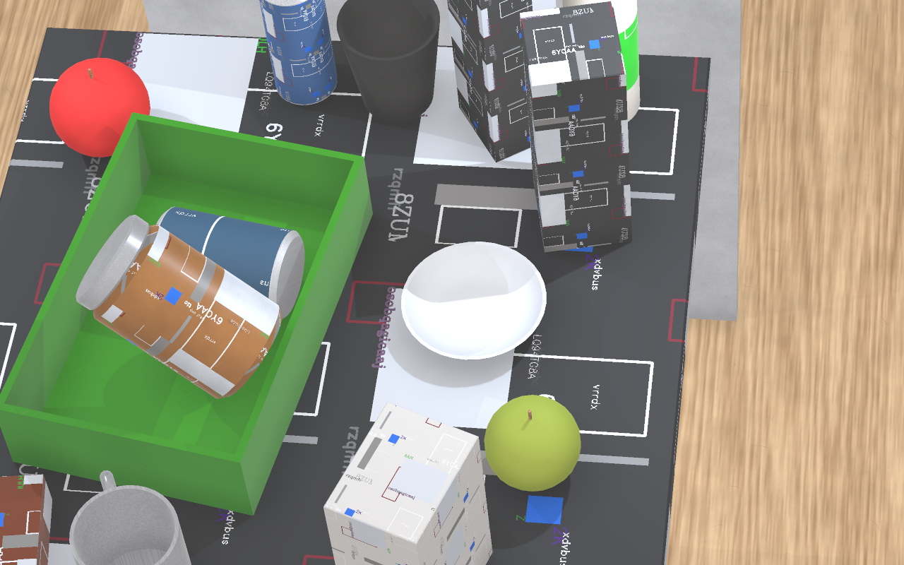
[request] Say the depth of the bowl at (473, 300). Measure in metres. Number only.
[reply] 2.25
[request] In three-dimensional space, how far apart are the jar at (179, 306) and the bowl at (473, 300) (metres)? Number only.
[reply] 0.28
[request] ok so pixel (647, 51) and the box at (411, 496), which one is further away from the camera in this shot
[reply] pixel (647, 51)
